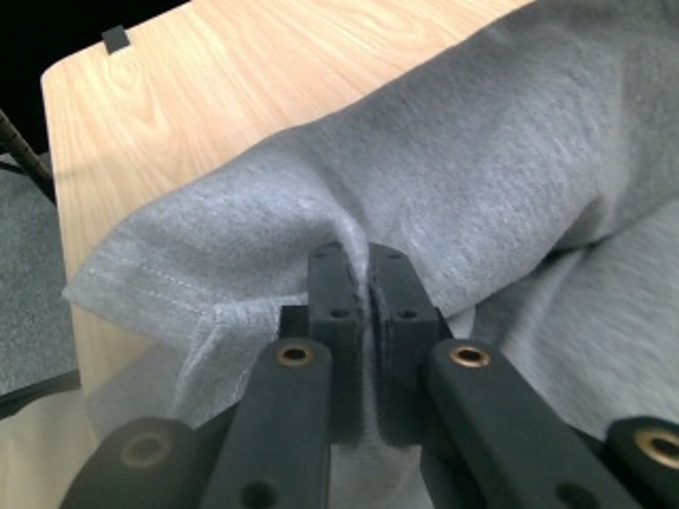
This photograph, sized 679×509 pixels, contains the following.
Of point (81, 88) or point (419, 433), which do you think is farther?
point (81, 88)

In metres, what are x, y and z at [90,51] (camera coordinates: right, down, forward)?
(-0.222, -0.180, 0.395)

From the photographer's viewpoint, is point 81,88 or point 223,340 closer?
point 223,340

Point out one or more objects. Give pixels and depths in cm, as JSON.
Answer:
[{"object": "garment", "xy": [501, 160], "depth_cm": 14.9}]

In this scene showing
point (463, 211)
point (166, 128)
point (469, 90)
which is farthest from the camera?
point (166, 128)

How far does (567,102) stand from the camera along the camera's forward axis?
15.4cm

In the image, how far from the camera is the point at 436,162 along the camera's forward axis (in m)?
0.16

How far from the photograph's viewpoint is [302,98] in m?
0.29

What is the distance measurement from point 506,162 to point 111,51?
373 mm

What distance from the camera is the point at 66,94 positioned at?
13.97 inches

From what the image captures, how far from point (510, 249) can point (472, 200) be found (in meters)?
0.02

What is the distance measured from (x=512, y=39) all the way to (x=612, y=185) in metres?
0.06

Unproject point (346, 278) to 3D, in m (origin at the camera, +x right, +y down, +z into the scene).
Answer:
(0.001, 0.005, 0.093)

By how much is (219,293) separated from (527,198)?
94mm

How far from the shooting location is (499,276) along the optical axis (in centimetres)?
14.4

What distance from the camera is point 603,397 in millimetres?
133

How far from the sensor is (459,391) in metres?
0.06

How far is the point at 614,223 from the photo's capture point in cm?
17.5
